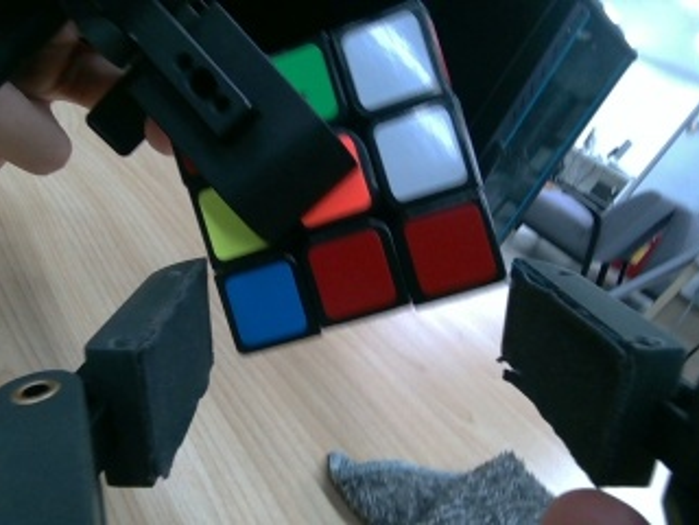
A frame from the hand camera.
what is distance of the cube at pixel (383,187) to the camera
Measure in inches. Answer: 3.0
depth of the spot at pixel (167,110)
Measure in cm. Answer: 7.2
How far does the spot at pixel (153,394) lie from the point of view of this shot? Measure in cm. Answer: 7.9
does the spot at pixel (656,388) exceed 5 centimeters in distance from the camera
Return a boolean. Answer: True
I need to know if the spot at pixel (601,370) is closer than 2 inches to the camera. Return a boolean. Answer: False
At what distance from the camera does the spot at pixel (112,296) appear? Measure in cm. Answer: 23.2
